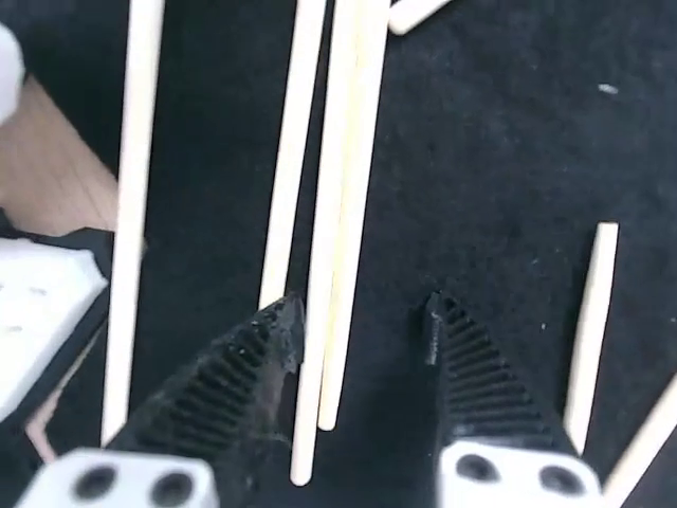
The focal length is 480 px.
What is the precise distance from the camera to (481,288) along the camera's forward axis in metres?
0.12

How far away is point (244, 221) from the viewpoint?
114 millimetres

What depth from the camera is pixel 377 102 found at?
106 mm

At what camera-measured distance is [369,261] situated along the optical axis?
0.12 metres

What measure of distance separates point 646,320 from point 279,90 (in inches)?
4.08

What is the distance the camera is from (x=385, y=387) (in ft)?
0.41

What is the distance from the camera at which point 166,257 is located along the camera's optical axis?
11.7 centimetres

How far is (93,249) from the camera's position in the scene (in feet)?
0.36

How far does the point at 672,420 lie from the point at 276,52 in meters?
0.13

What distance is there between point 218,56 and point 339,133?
31mm

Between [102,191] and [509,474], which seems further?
[102,191]

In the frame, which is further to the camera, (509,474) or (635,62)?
(635,62)

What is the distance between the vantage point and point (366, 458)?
0.429ft

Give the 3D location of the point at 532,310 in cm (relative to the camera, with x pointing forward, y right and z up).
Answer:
(11.8, 4.9, -1.5)

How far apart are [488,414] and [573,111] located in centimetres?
6.8

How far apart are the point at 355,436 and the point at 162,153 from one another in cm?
8.7

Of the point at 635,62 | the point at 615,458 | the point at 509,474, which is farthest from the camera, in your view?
the point at 615,458

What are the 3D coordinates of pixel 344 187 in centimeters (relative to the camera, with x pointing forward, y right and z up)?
(11.1, 0.3, 1.4)

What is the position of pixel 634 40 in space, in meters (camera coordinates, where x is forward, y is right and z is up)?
(0.102, 0.064, 0.044)

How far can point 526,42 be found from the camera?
10.2 cm

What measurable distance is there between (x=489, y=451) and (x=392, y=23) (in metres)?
0.08

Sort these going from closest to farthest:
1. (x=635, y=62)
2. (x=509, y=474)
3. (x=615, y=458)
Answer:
1. (x=509, y=474)
2. (x=635, y=62)
3. (x=615, y=458)
